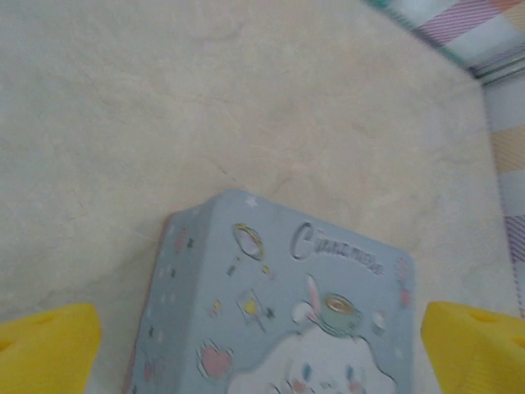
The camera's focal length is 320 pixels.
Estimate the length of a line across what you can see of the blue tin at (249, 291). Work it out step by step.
True size ≈ 18.5 cm
Opposite edges: (149, 291), (414, 291)
Apparent size = 414 - 149 = 265 px
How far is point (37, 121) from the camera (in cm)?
17.9
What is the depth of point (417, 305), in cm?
37.2
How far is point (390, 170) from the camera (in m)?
0.384
